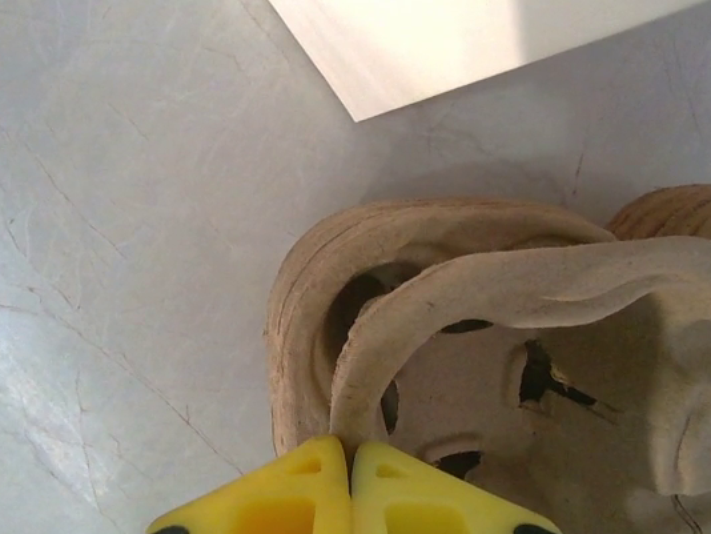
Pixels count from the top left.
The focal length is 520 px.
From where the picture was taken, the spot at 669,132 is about 23 centimetres away.
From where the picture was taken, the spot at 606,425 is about 14 centimetres away.
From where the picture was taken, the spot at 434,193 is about 21 centimetres away.
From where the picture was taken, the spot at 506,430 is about 16 centimetres away.
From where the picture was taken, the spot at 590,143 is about 22 centimetres away.
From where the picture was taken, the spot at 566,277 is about 9 centimetres away.
